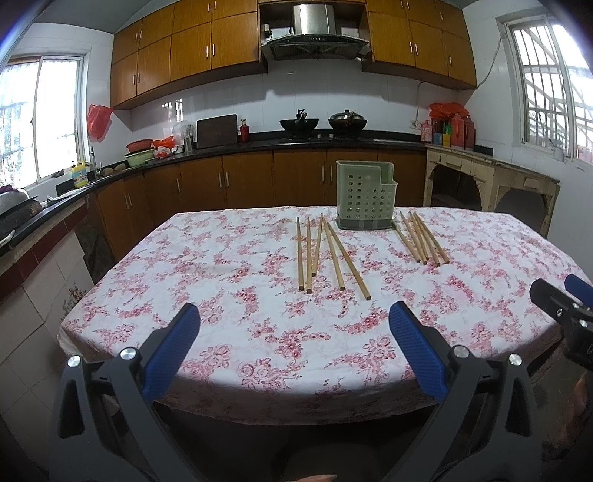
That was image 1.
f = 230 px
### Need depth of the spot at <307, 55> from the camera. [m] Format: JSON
{"estimate_m": 1.54}

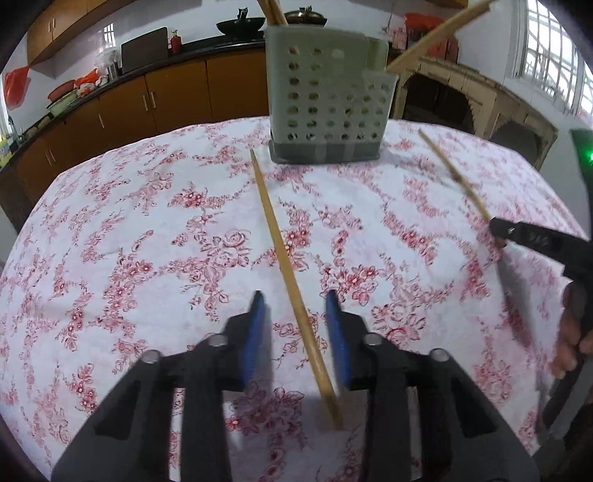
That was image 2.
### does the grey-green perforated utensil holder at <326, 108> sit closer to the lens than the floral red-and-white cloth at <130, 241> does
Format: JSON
{"estimate": false}

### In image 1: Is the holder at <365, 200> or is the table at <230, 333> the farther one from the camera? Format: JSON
{"estimate": "holder"}

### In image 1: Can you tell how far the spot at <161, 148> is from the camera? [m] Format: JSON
{"estimate_m": 1.87}

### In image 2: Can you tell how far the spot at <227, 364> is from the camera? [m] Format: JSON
{"estimate_m": 0.07}

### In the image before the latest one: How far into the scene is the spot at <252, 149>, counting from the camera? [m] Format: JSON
{"estimate_m": 1.52}

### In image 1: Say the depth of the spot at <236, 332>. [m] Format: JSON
{"estimate_m": 0.25}

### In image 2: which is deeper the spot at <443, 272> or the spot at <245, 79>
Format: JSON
{"estimate": "spot at <245, 79>"}

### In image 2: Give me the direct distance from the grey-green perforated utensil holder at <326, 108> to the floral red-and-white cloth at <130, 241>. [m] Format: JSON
{"estimate_m": 0.22}

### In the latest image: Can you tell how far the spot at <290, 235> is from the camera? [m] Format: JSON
{"estimate_m": 0.17}

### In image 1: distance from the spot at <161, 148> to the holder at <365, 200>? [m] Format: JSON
{"estimate_m": 2.23}

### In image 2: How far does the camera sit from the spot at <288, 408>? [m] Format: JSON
{"estimate_m": 0.09}

